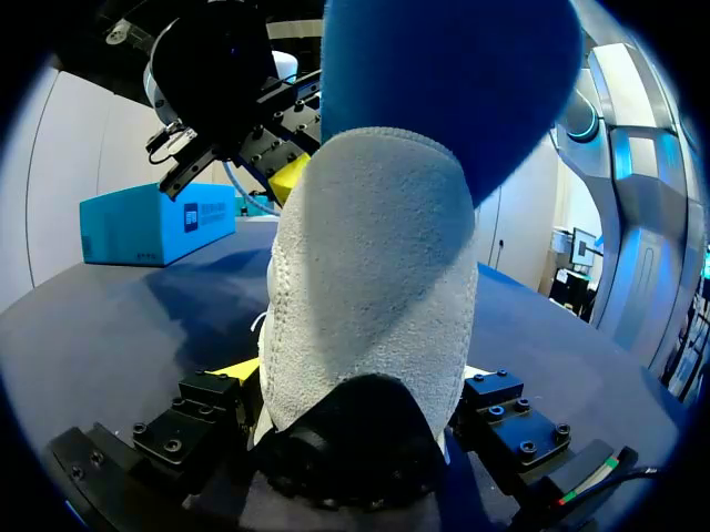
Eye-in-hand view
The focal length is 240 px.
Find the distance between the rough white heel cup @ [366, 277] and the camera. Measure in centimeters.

5.6 cm

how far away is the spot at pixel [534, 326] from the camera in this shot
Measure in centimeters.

21.2 cm

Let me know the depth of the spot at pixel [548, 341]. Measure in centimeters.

17.9 cm

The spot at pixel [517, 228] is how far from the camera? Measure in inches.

80.6 in

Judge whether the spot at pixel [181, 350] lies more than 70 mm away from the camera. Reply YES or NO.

YES

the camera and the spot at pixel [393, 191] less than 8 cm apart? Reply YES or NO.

YES

